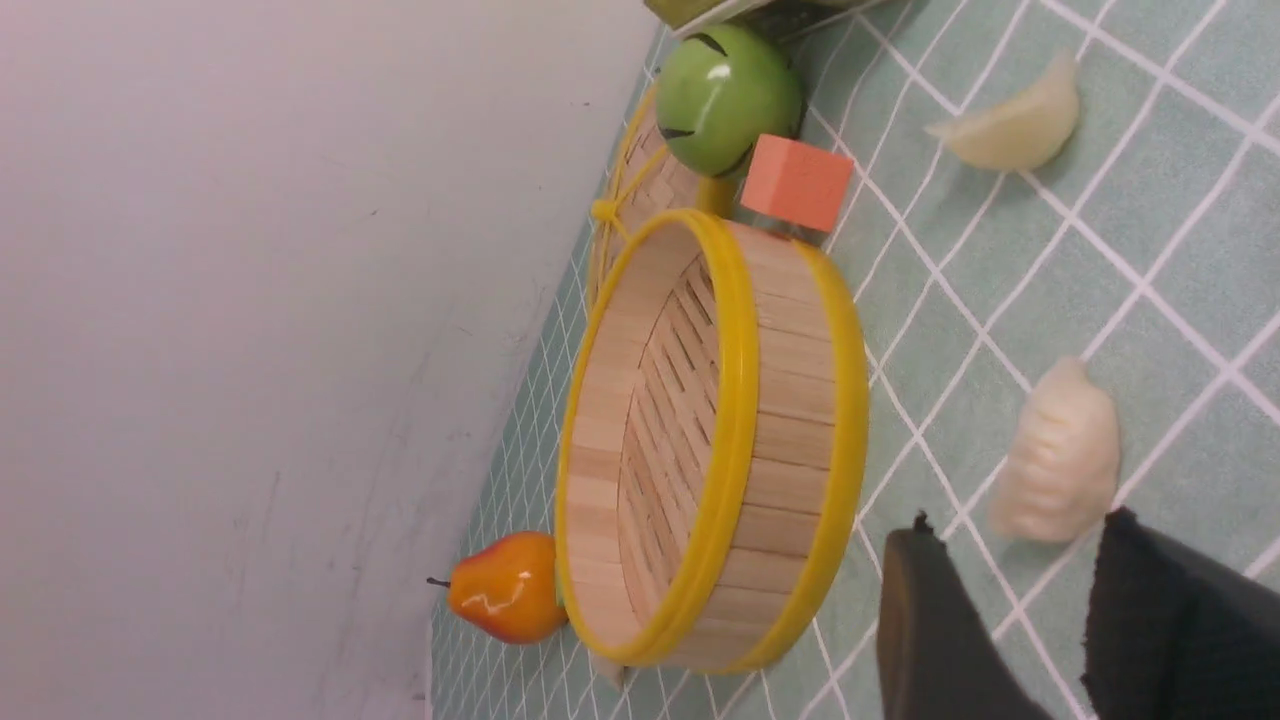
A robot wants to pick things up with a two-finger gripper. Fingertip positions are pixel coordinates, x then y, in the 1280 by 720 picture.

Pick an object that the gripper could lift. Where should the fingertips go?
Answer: [[1016, 414], [1120, 522]]

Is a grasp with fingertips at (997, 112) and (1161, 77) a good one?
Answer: No

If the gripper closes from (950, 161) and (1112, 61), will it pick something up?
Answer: Yes

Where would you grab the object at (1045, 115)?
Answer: [[1020, 86], [1034, 195]]

